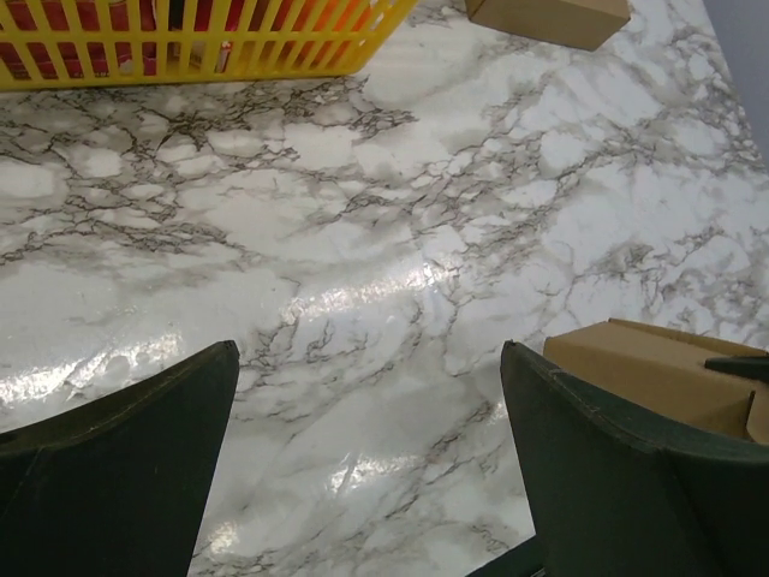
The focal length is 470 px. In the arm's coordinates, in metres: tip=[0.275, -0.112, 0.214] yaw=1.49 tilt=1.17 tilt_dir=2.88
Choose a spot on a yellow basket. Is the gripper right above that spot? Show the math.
Yellow basket: at (57, 42)
Going straight down, the gripper lands at: (266, 390)
Error right in the picture ≈ -0.139 m
Error up in the picture ≈ 0.184 m
Picture right, in the arm's axes = (cos(yaw), sin(yaw)) = (cos(1.49), sin(1.49)) = (0.081, 0.997)
Picture up, in the arm's axes = (-sin(yaw), cos(yaw)) = (-0.997, 0.081)
Move = error right × picture right + error up × picture up = -0.139 × (0.081, 0.997) + 0.184 × (-0.997, 0.081) = (-0.195, -0.124) m
Target = tip + move = (0.275, -0.112) + (-0.195, -0.124) = (0.080, -0.236) m
Distance to move = √((-0.195)² + (-0.124)²) = 0.231 m
Lined up (within 0.02 m)? 0.231 ≥ 0.02, so no
